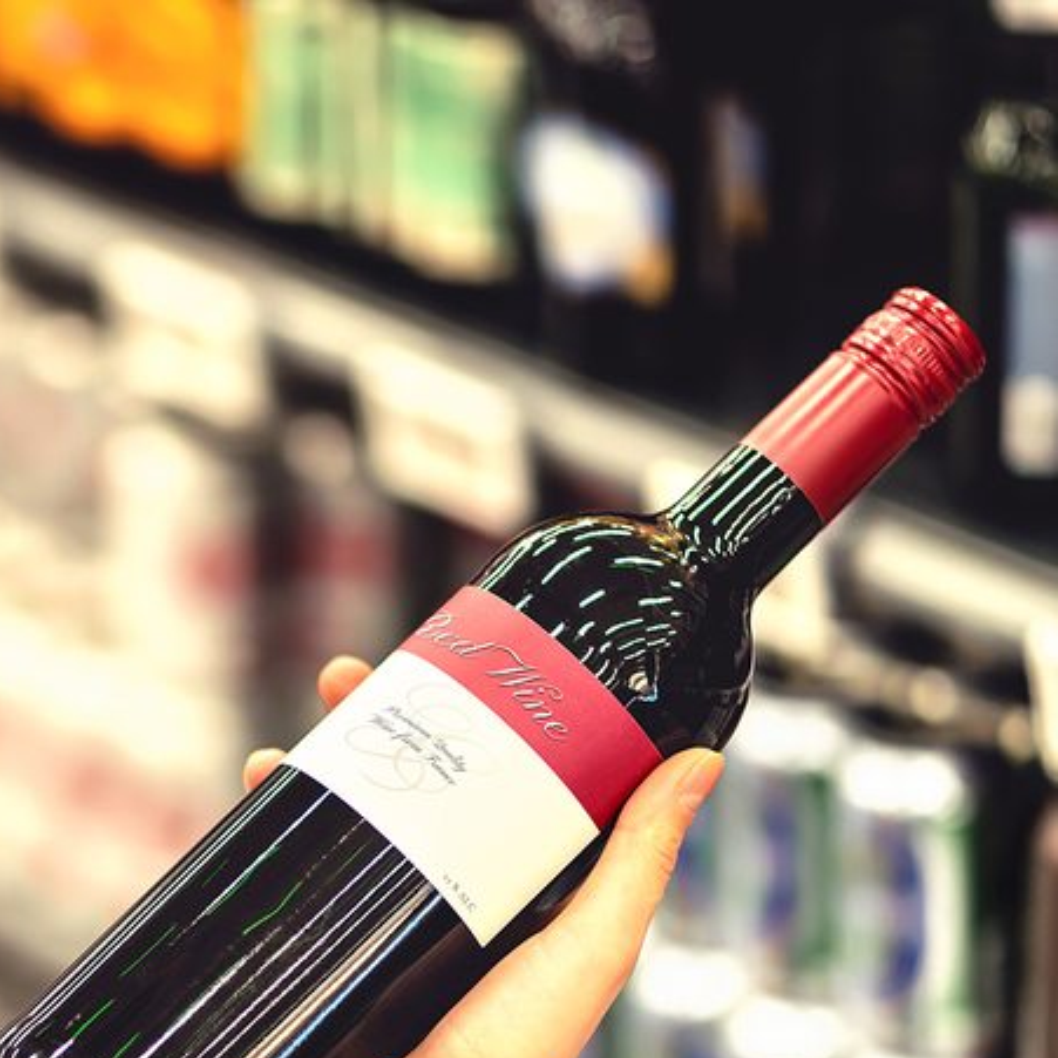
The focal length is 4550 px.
Behind the red wine bottle at (432,817), at a greater camera distance, sits pixel (174,580), by 0.9 metres.
The estimated depth of the red foil capsule from the camera is 1.2 metres.
The estimated depth of pixel (378,559) from the camera is 2.1 metres.
